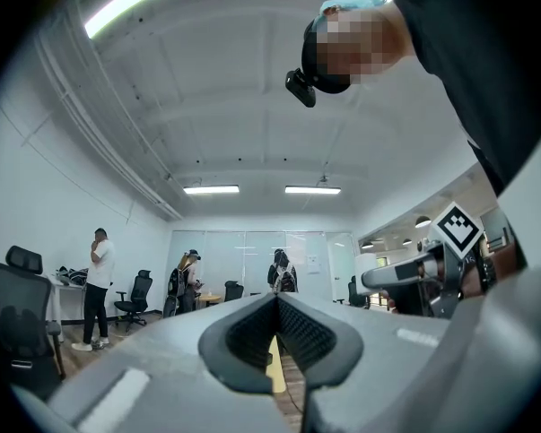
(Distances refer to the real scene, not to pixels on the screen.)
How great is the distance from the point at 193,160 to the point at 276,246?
9.359ft

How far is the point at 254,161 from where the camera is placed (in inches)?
116.84

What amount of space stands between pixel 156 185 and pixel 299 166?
3479 millimetres

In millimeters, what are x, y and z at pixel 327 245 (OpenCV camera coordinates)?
(1452, 731, 3284)

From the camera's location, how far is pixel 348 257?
125.11 inches

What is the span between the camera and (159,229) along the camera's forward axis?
2926 mm

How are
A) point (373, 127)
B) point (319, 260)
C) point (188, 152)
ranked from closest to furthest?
point (373, 127) < point (188, 152) < point (319, 260)

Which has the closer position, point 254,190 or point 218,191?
point 218,191

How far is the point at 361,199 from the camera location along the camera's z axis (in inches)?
130.19

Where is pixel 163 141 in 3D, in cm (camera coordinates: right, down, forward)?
(-222.1, -160.4, 221.9)

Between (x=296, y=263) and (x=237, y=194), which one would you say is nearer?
(x=296, y=263)

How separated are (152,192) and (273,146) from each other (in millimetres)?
2635

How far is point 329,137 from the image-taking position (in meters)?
2.38

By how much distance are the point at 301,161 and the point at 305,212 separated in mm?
1356

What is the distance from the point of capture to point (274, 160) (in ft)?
9.73

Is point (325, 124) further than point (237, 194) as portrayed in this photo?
No

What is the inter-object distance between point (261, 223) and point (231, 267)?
1.32 meters

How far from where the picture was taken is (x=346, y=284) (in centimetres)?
289.5

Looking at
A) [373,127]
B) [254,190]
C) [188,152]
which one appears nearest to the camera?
[373,127]

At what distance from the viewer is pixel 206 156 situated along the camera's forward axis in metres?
2.76

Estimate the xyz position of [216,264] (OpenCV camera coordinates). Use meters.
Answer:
(-1.283, 1.126, 2.989)

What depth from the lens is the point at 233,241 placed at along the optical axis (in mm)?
3242

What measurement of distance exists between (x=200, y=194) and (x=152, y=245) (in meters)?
1.90
